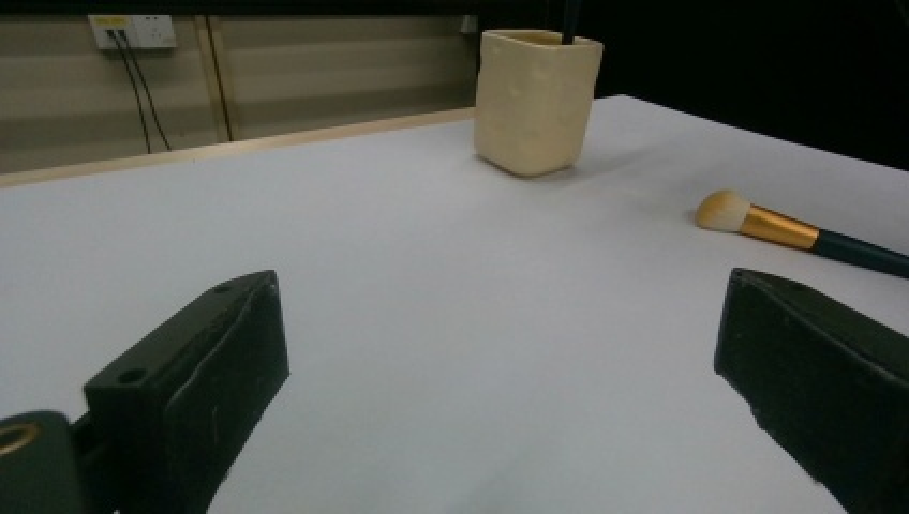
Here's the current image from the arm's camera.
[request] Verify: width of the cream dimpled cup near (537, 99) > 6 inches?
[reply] no
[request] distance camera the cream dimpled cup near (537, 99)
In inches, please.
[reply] about 14.4 inches
